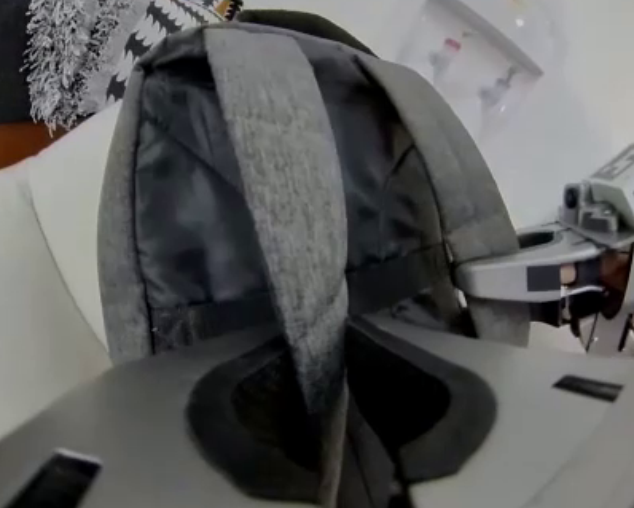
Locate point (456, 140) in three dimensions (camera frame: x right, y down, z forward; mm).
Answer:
(117, -89, 165)

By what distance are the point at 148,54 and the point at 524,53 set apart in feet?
1.608

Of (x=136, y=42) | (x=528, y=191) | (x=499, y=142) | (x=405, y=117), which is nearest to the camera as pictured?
(x=405, y=117)

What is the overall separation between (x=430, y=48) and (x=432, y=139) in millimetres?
237

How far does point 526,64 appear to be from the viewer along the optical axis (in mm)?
225

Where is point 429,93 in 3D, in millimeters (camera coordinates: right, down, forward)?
(103, -140, 170)

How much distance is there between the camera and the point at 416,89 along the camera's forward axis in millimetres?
167

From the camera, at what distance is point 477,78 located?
0.879 feet

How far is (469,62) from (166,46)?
1.318ft

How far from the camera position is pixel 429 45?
0.800 ft

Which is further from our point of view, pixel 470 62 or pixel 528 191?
pixel 528 191

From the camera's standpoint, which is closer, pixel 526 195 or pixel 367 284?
pixel 367 284

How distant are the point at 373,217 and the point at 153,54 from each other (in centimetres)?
21.6

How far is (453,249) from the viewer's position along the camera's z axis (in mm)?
170

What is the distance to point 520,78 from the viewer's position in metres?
0.245

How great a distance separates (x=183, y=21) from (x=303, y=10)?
13.85 inches

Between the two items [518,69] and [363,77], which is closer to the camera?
[363,77]

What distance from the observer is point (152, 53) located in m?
0.111

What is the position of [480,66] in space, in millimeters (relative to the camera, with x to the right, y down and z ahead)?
(258, -276, 251)

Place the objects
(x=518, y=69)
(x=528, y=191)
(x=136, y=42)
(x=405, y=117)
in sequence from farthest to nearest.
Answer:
(x=528, y=191) > (x=518, y=69) > (x=136, y=42) > (x=405, y=117)

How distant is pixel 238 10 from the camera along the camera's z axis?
41.5 centimetres

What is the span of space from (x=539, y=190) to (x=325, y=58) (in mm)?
820

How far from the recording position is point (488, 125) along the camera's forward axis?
1.042ft
